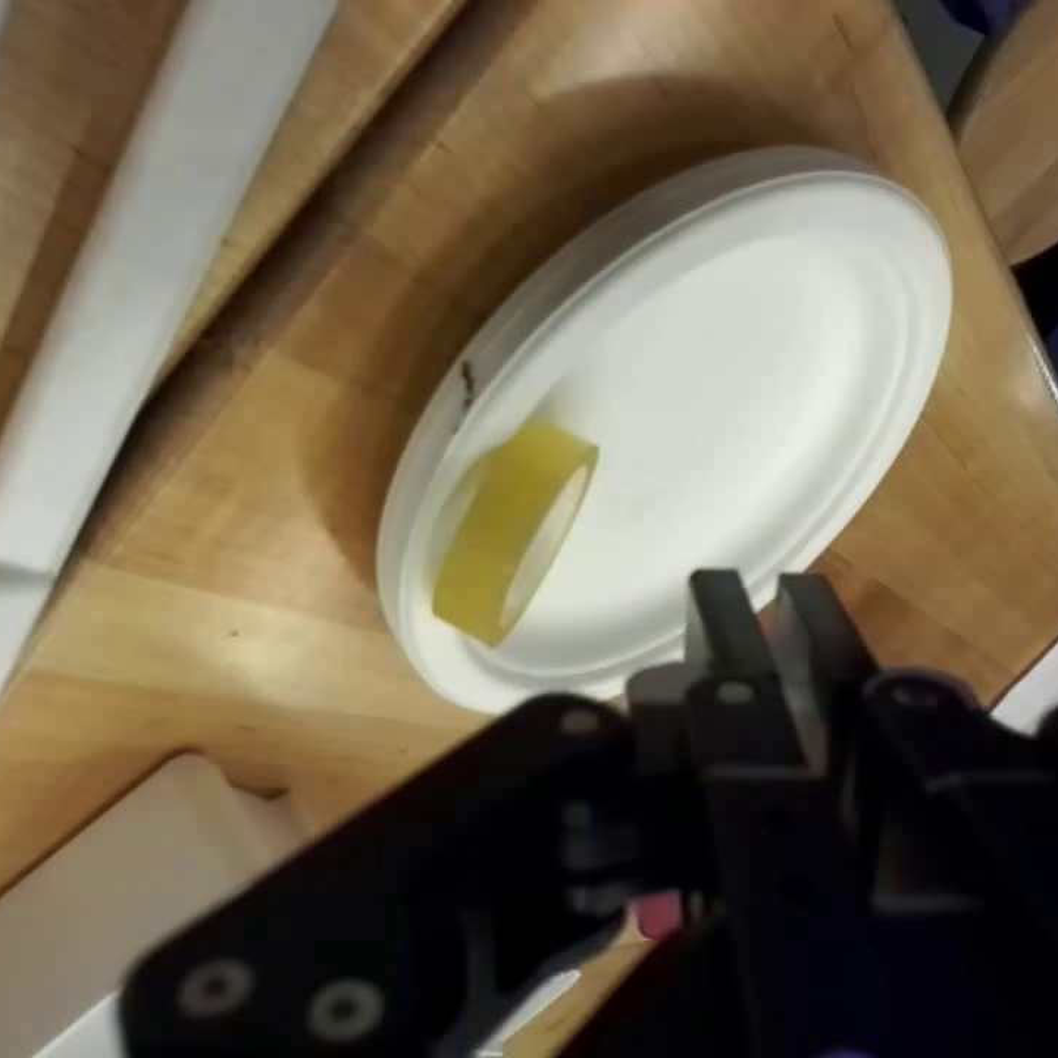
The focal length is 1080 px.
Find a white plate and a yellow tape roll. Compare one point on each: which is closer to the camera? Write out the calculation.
White plate: pixel (720, 340), depth ~ 23.9 cm
Yellow tape roll: pixel (537, 472), depth ~ 20.5 cm
Depths: 20.5 < 23.9
Closer to the camera: yellow tape roll
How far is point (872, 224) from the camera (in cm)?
22.0
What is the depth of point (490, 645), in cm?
23.0
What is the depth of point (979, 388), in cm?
36.3
